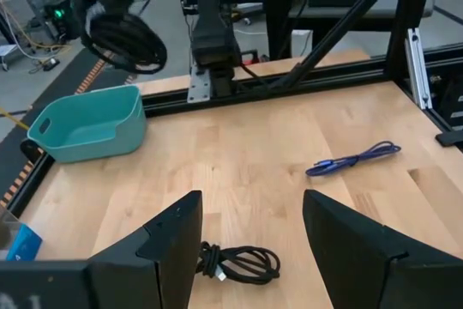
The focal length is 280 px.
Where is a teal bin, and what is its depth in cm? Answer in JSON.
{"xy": [88, 127], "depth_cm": 62.2}
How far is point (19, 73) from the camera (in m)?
3.38
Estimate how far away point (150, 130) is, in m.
0.59
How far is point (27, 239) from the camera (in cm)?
39.0
